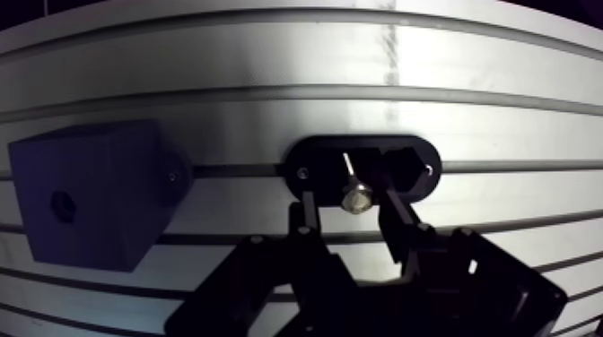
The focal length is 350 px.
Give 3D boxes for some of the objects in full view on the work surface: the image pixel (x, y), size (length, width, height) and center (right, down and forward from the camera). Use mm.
- purple plastic box: [95, 196]; [92, 75, 71]; [-119, 9, 185] mm

